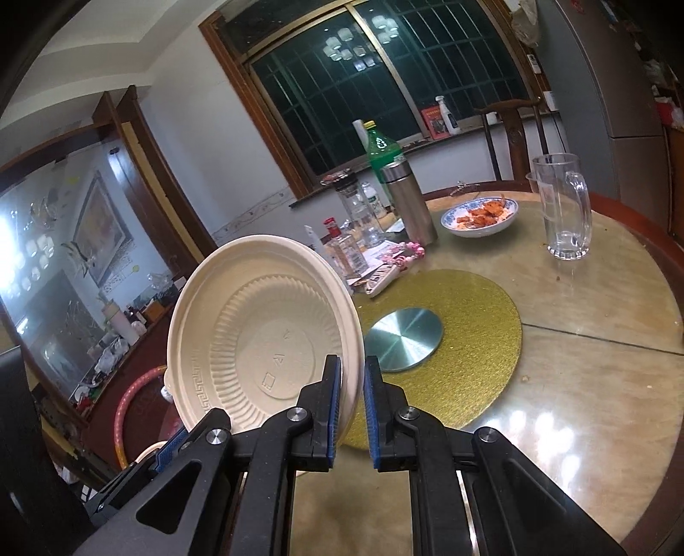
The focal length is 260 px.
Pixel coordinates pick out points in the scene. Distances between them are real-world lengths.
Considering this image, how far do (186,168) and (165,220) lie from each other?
551 mm

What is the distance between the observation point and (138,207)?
130.8 cm

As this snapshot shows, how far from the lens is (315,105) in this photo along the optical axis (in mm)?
1465

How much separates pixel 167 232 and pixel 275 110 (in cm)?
110.9

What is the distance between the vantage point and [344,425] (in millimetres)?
110

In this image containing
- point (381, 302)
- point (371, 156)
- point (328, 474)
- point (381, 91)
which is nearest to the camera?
point (328, 474)

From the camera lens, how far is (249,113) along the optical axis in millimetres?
1350

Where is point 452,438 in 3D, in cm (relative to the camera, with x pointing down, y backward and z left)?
(4.6, -7.0, -3.3)

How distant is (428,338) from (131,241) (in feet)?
5.885

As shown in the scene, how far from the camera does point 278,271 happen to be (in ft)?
0.562

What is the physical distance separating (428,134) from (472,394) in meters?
1.607

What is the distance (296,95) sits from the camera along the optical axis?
1.423 metres

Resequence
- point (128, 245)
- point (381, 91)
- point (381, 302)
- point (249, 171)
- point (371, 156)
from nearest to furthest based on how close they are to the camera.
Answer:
point (381, 302)
point (371, 156)
point (128, 245)
point (381, 91)
point (249, 171)

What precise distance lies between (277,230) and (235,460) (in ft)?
6.248

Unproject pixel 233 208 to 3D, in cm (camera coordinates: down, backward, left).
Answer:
(-65.2, -177.7, 87.5)

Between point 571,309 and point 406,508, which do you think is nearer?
point 406,508

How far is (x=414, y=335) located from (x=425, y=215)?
0.296 metres

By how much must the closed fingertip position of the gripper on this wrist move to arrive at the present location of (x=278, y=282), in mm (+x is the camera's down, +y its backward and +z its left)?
(-45, -47, 49)

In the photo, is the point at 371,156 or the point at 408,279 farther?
the point at 371,156

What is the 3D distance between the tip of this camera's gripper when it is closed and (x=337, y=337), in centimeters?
3.7

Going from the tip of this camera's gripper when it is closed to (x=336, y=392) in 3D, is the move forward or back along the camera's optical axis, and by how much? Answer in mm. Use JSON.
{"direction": "back", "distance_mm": 33}

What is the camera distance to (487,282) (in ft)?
1.203

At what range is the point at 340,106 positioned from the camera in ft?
4.772

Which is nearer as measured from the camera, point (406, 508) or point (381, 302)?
point (406, 508)

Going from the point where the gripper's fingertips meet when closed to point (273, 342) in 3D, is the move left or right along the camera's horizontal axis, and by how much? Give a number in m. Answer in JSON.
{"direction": "left", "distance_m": 0.055}

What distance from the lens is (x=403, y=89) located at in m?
1.217

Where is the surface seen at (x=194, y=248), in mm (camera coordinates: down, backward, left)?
(-326, -1629, 1102)
